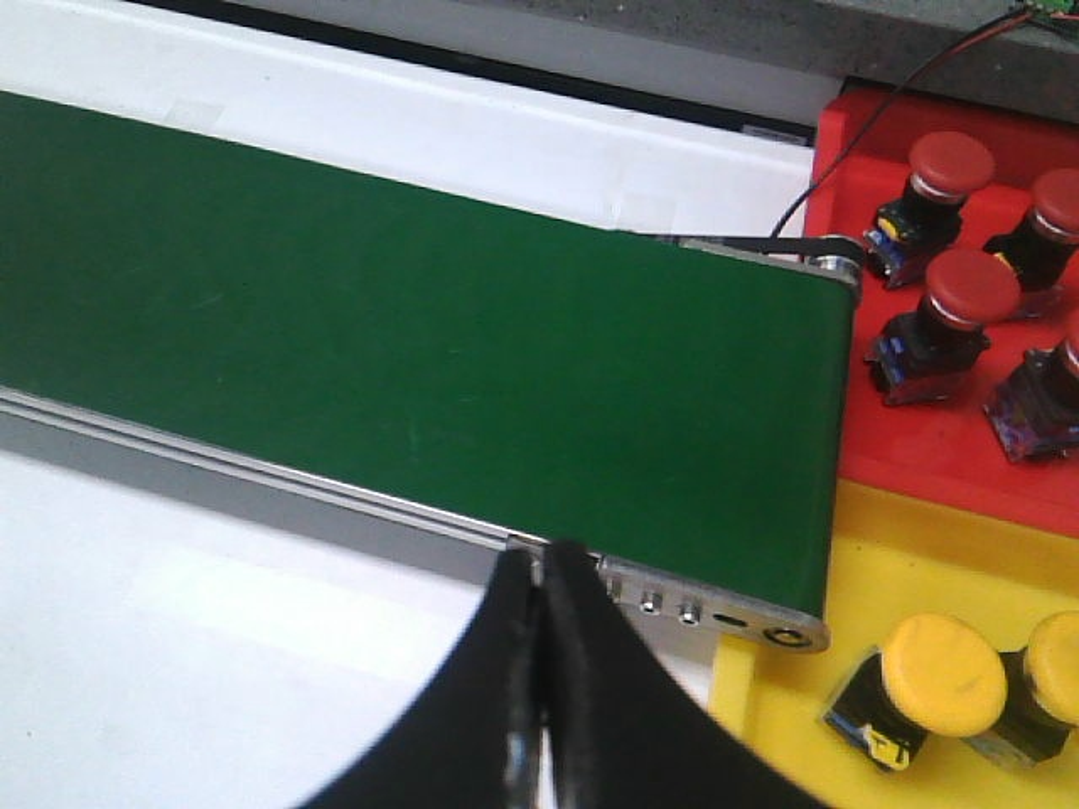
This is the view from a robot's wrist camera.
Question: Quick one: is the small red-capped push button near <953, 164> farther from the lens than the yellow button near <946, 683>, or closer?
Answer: Farther.

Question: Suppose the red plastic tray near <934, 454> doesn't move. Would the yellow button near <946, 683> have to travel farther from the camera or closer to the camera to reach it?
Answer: Farther.

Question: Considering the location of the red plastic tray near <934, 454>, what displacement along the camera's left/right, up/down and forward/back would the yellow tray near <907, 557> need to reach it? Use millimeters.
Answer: 25 millimetres to the right, 42 millimetres up, 27 millimetres forward.

